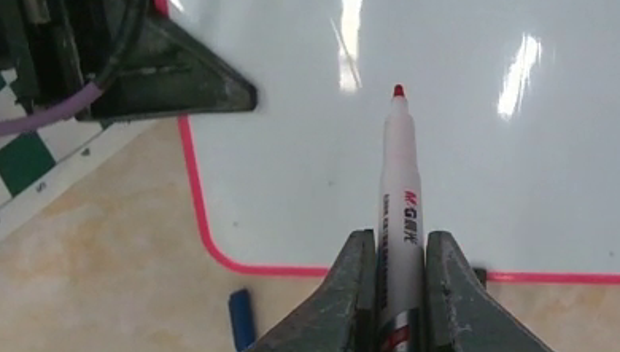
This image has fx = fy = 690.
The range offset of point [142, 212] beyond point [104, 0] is 14.3 cm.
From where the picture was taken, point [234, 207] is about 38.1 cm away.
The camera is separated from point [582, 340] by 37.6 cm.
